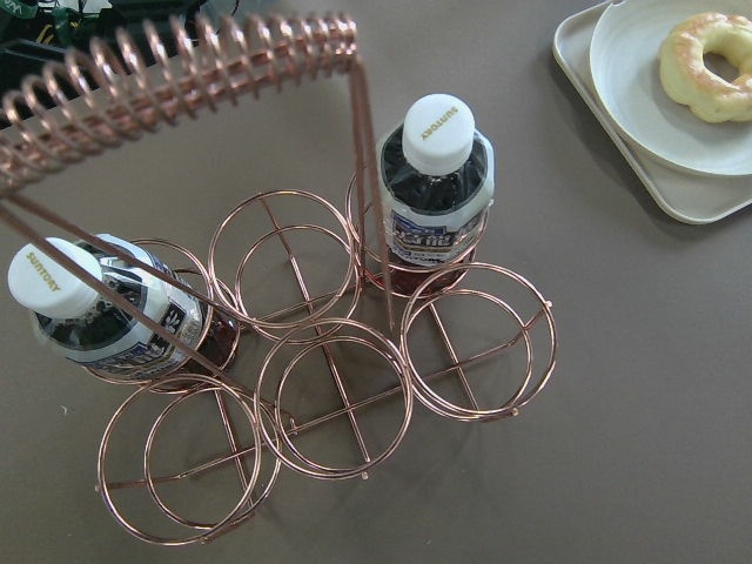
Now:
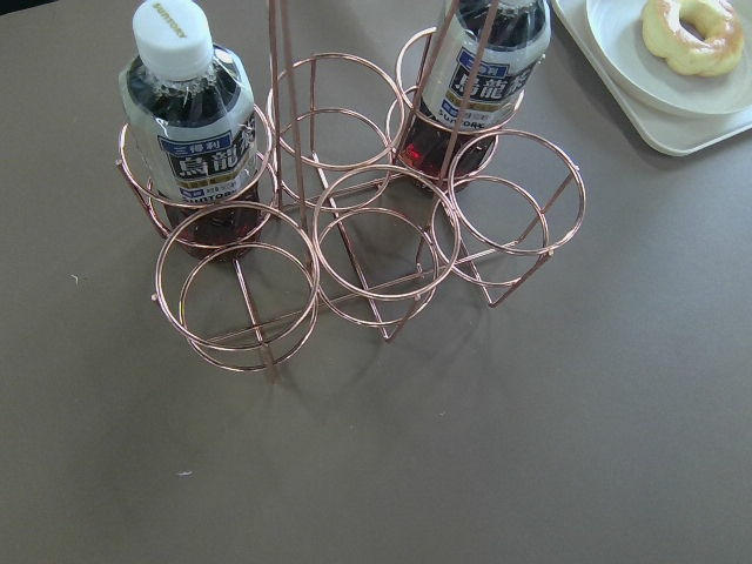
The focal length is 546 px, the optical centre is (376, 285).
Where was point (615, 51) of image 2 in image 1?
[626, 101]
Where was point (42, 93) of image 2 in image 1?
[30, 215]
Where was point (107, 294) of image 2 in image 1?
[94, 424]
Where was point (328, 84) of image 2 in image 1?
[307, 175]
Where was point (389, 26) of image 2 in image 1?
[372, 100]
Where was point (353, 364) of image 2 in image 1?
[334, 490]
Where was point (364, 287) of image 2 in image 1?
[345, 404]
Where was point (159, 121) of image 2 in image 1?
[64, 347]
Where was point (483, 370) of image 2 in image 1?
[472, 492]
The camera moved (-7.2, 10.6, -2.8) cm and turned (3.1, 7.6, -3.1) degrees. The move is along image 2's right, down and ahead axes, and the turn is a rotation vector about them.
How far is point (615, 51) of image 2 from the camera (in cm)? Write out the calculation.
Same point in image 1: (626, 101)
Lens distortion: small
Without the rotation = (626, 101) rotated by (-3.1, -7.6, 3.1) degrees = (548, 153)
Disparity in y = 153 - 51 = 102 px
Pixels from centre = 153 - 285 = -132 px
Depth = (focal length · move down - pixels from centre · move ahead) / disparity = (546 · 10.6 - (-132) · (-2.8)) / 102 = (5787.6 - 369.6) / 102 = 5418 / 102 = 53.1 cm
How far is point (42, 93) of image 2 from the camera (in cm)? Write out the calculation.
Same point in image 1: (30, 215)
Lens distortion: small
Without the rotation = (30, 215) rotated by (-3.1, -7.6, 3.1) degrees = (-74, 217)
Disparity in y = 217 - 93 = 124 px
Pixels from centre = 217 - 285 = -68 px
Depth = (focal length · move down - pixels from centre · move ahead) / disparity = (546 · 10.6 - (-68) · (-2.8)) / 124 = (5787.6 - 190.4) / 124 = 5597.2 / 124 = 45.1 cm
